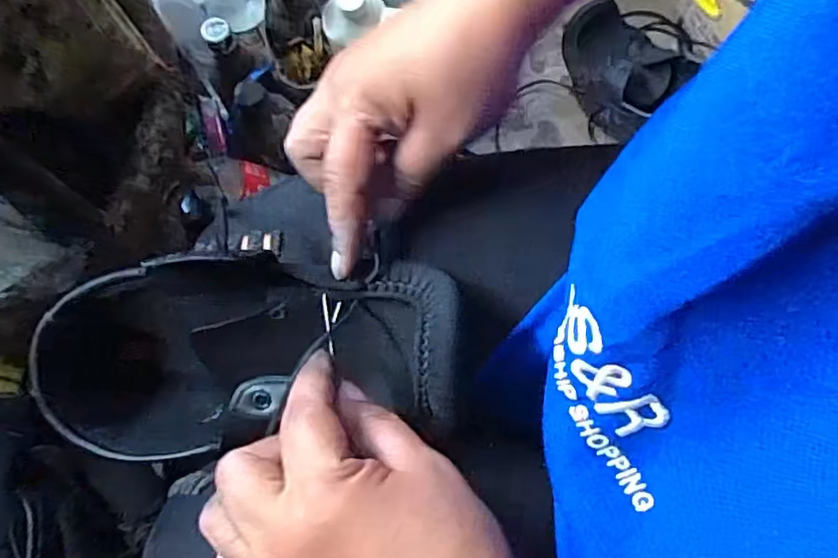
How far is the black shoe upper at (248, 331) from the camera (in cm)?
31.5
